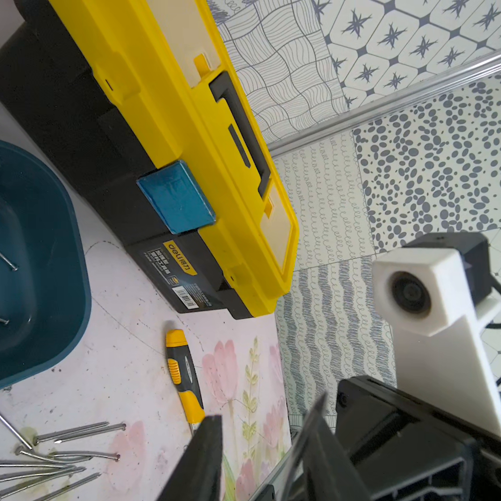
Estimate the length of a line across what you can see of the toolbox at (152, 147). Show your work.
Physical span ~ 21.6 cm
Edge pixels: (88, 202), (237, 78)
Span in the image = sqrt((237 - 88)**2 + (202 - 78)**2) = 194 px
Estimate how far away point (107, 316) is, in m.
0.35
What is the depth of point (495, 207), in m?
0.64
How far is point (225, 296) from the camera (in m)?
0.37
